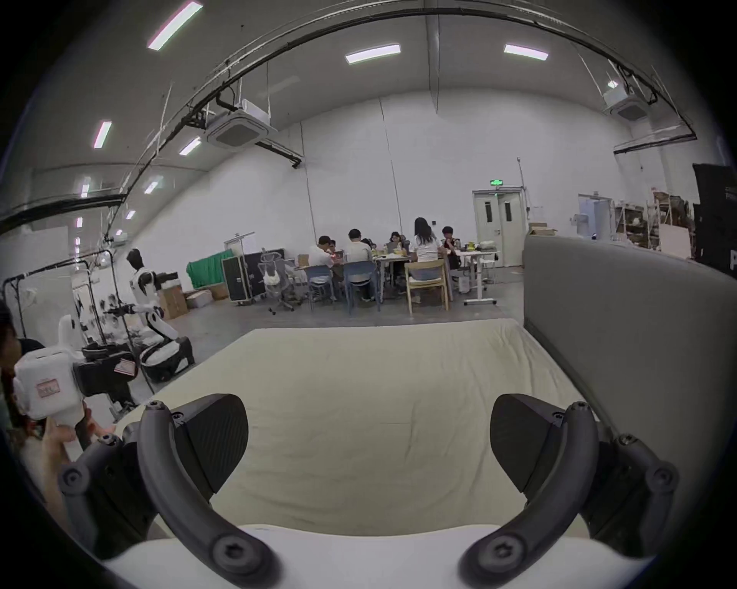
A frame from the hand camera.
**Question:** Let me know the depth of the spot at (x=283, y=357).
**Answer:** 118.0 cm

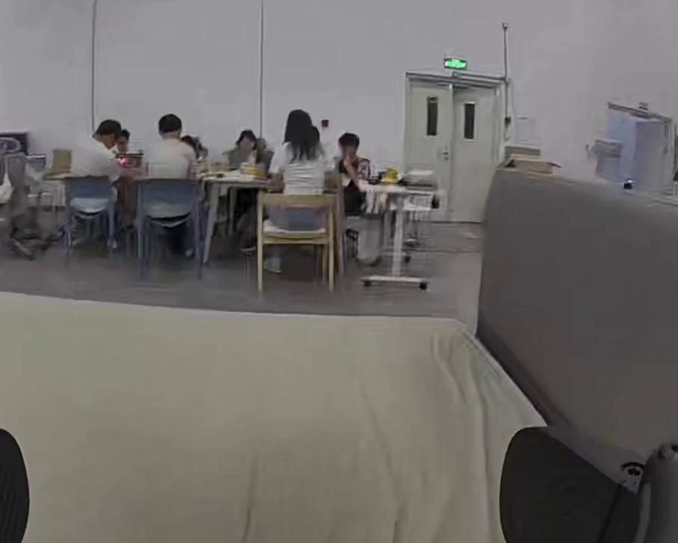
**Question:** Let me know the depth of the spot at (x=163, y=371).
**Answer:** 97.9 cm

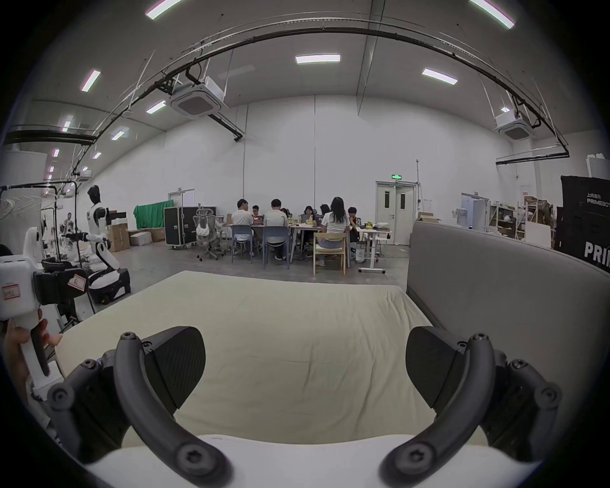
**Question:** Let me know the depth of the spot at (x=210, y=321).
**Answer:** 81.3 cm

